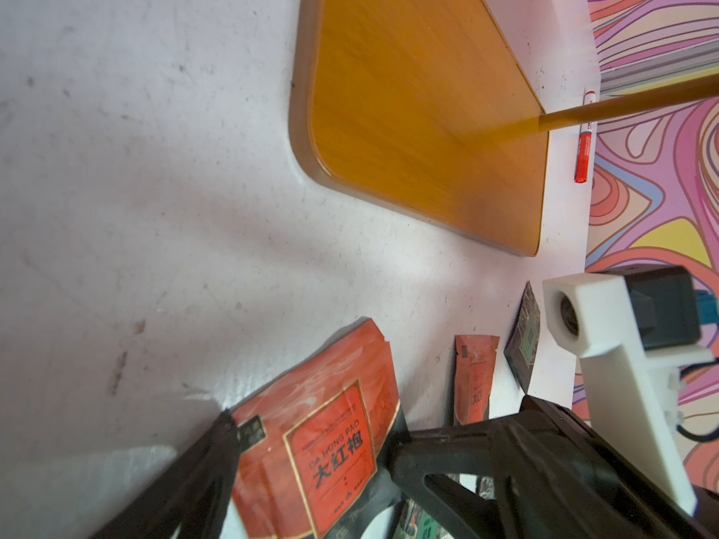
<question>Find the distance between the point at (608, 494) and the camera. I need it in mm. Tell me briefly.</question>
<answer>About 119 millimeters.</answer>
<question>Let me know the depth of the point at (114, 345). I need it in mm. Tell me briefly.</question>
<answer>The depth is 76 millimeters.</answer>
<question>Not the pixel distance, the real one: how far is the point at (608, 494) from the point at (95, 117) (mm)? Tell me briefly.</question>
<answer>Somewhere around 204 millimeters.</answer>
<question>Which is nearer in depth, the point at (426, 406) or the point at (516, 424)? Tell me briefly.</question>
<answer>Going with the point at (516, 424).</answer>
<question>Of the point at (95, 117) and the point at (379, 344), which lies nearer to the camera? Tell me briefly.</question>
<answer>Closer: the point at (95, 117)</answer>
<question>How far from the point at (379, 344) is the point at (516, 424) (mm)? Tell me briefly.</question>
<answer>I get 65 millimeters.</answer>
